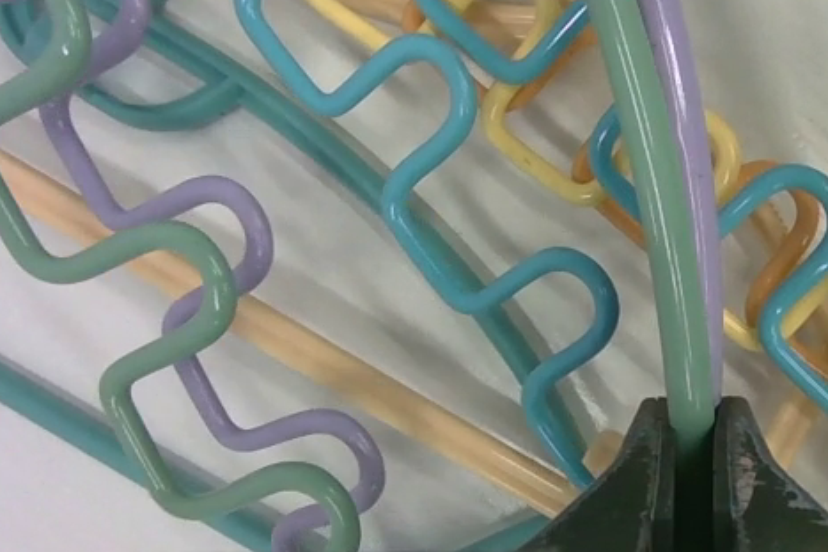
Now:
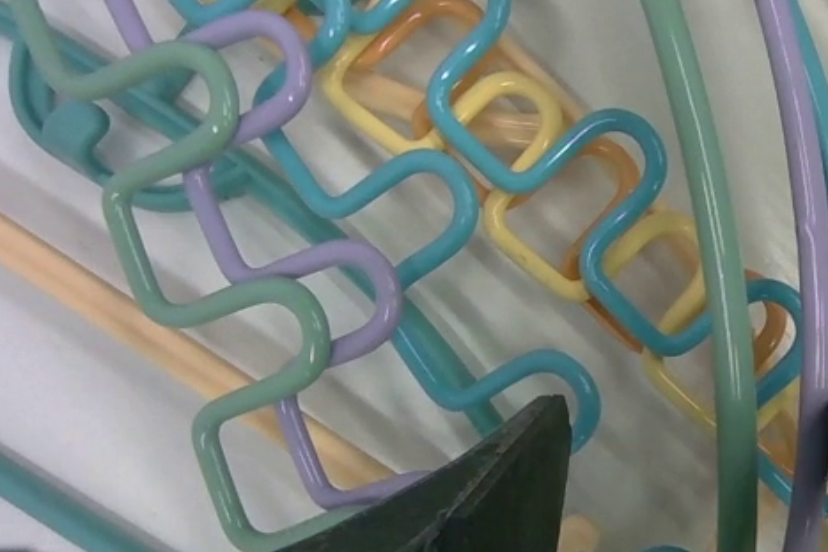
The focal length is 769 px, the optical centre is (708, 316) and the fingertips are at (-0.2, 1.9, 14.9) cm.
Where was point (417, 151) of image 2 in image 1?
[404, 42]
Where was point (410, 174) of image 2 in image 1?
[398, 68]
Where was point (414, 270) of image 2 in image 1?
[412, 173]
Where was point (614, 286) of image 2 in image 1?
[627, 185]
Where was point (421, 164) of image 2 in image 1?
[413, 53]
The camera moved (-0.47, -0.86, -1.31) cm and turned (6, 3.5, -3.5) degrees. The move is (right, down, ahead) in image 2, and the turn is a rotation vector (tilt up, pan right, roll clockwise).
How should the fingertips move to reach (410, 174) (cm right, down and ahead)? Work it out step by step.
Same point in image 1: (398, 68)
Lens distortion: small
Corrected for the turn = (398, 68) rotated by (-6, -3.5, 3.5) degrees = (365, 129)
Disparity in x = 365 - 410 = -45 px
Pixels from centre = 365 - 708 = -343 px
Depth = (focal length * move right - pixels from centre * move ahead) / disparity = (769 * (-0.47) - (-343) * (-1.31)) / (-45) = (-361.43 - 449.33) / (-45) = -810.76 / (-45) = 18.0 cm
Right of the camera = (x - centre x) * depth / focal length = (410 - 708) * 18.0 / 769 = -7.0 cm
Down from the camera = (y - centre y) * depth / focal length = (174 - 316) * 18.0 / 769 = -3.3 cm
From the fingertips = (right, down, depth) - fingertips = (-7.0, -3.3, 18.0) - (-0.2, 1.9, 14.9) = (-6.8, -5.2, 3.1) cm
Is that point where the fingertips would close? no
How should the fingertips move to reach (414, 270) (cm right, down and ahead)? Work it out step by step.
Same point in image 1: (412, 173)
Lens distortion: small
Corrected for the turn = (412, 173) rotated by (-6, -3.5, 3.5) degrees = (369, 233)
Disparity in x = 369 - 414 = -45 px
Pixels from centre = 369 - 708 = -339 px
Depth = (focal length * move right - pixels from centre * move ahead) / disparity = (769 * (-0.47) - (-339) * (-1.31)) / (-45) = (-361.43 - 444.09) / (-45) = -805.52 / (-45) = 17.9 cm
Right of the camera = (x - centre x) * depth / focal length = (414 - 708) * 17.9 / 769 = -6.8 cm
Down from the camera = (y - centre y) * depth / focal length = (270 - 316) * 17.9 / 769 = -1.1 cm
From the fingertips = (right, down, depth) - fingertips = (-6.8, -1.1, 17.9) - (-0.2, 1.9, 14.9) = (-6.6, -3.0, 3.0) cm
Is that point where the fingertips would close? no
